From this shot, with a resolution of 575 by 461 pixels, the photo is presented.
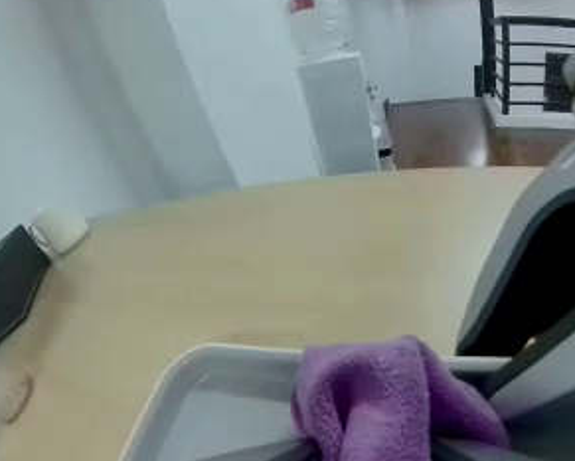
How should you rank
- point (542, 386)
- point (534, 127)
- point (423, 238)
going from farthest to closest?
1. point (534, 127)
2. point (423, 238)
3. point (542, 386)

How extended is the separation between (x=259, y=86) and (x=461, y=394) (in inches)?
44.47

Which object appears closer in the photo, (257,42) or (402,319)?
(402,319)

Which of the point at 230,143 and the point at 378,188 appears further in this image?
the point at 230,143

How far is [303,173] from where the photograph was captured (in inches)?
51.12

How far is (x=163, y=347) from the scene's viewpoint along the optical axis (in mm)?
228

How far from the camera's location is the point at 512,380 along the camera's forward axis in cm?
6.9

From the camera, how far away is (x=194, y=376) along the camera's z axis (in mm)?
160

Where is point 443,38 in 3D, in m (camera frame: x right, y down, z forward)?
(1.757, -2.506, 3.214)

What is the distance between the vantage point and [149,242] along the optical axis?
0.413m

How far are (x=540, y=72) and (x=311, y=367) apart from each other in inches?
152.21

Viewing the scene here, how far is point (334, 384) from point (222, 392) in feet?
0.307

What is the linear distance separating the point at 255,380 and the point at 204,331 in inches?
3.63

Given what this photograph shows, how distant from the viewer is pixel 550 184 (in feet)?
0.299

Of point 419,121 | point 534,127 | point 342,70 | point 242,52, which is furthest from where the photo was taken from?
point 419,121

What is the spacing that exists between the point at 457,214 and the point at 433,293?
96mm

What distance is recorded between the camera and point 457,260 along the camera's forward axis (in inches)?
7.40

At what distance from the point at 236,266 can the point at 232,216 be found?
0.349 ft

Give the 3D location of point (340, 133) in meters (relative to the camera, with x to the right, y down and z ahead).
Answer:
(0.239, -0.468, 1.427)

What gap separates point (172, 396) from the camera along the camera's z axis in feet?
0.497

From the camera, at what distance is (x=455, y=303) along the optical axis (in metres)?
0.159

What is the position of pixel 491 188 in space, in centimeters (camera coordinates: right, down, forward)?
(18.9, -4.8, 24.5)

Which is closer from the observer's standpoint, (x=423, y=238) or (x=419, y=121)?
(x=423, y=238)
